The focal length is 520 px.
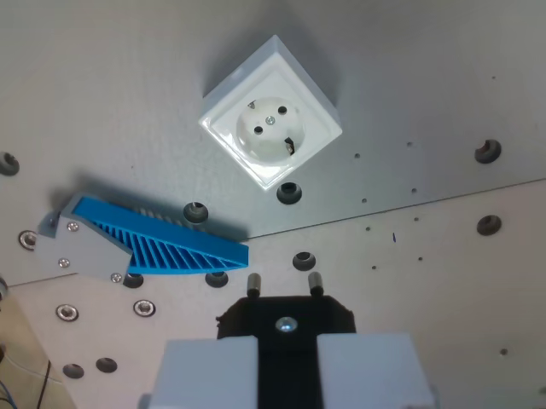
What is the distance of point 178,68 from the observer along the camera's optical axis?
324 millimetres

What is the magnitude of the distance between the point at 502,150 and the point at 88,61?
278 mm

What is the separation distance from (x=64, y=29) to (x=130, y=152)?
0.275 ft

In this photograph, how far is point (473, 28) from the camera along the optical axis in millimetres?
318

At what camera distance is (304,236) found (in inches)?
15.16

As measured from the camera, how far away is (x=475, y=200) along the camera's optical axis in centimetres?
37.6

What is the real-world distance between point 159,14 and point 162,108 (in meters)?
0.057

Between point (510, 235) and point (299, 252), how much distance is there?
0.521 feet

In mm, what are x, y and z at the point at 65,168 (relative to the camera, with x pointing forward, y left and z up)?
(355, 142, 32)

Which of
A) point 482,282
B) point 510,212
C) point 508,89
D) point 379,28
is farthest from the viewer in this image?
point 482,282

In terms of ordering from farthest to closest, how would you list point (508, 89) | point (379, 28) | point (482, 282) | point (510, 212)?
point (482, 282), point (510, 212), point (508, 89), point (379, 28)

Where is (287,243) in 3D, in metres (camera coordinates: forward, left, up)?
(0.387, -0.010, -0.021)

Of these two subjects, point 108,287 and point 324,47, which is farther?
point 108,287

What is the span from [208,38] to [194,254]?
0.141 meters

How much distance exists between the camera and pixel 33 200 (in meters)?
0.366

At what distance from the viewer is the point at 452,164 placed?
361 millimetres

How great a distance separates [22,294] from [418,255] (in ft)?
1.008

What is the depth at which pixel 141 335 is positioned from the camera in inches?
16.79

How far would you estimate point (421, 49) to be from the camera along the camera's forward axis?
0.323 m

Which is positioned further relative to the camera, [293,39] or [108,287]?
[108,287]

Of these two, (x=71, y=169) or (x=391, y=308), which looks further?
(x=391, y=308)

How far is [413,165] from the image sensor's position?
0.360 metres

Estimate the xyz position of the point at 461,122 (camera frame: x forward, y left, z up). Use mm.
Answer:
(347, -125, 62)
